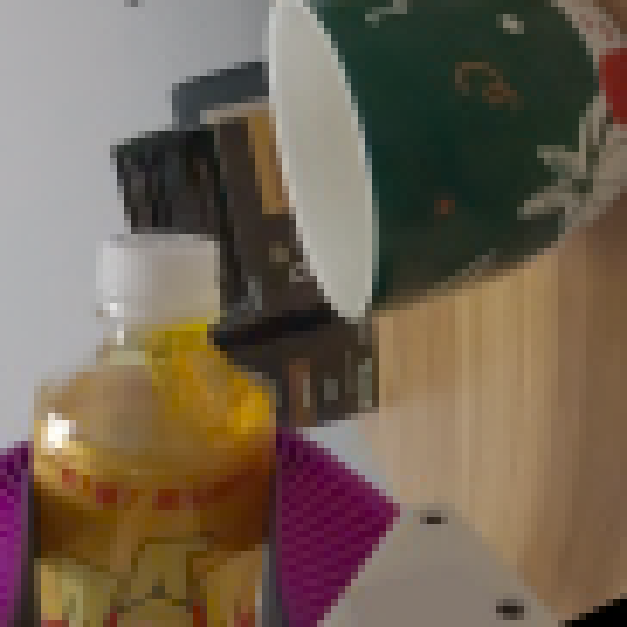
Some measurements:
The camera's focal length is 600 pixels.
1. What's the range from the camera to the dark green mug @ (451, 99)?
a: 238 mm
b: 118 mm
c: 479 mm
b: 118 mm
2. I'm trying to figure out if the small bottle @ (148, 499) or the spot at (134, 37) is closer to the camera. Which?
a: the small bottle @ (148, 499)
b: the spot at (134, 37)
a: the small bottle @ (148, 499)
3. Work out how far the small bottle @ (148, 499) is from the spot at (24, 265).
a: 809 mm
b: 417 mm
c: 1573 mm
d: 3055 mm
c: 1573 mm
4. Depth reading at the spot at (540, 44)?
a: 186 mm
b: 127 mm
b: 127 mm
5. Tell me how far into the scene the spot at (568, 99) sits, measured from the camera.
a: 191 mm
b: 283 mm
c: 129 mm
c: 129 mm
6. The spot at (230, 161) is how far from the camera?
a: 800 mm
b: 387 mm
b: 387 mm
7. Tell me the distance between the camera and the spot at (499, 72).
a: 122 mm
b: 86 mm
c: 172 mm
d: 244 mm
a: 122 mm
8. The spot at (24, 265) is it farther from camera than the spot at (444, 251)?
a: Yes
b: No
a: Yes
